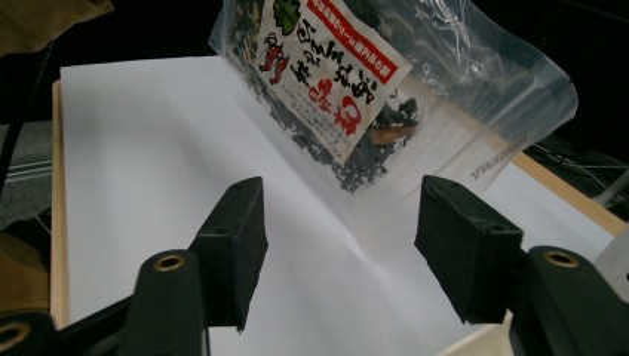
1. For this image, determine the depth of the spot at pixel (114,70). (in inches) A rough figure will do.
Estimated at 19 inches.
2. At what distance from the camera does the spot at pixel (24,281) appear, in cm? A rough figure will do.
It's about 26 centimetres away.
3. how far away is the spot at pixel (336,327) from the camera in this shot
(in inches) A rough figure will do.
The spot at pixel (336,327) sits about 10 inches away.
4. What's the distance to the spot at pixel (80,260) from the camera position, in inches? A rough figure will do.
It's 10 inches away.
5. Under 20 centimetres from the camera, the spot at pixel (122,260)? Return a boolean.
False
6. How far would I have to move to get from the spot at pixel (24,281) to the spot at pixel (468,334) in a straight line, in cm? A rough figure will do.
That's roughly 36 centimetres.
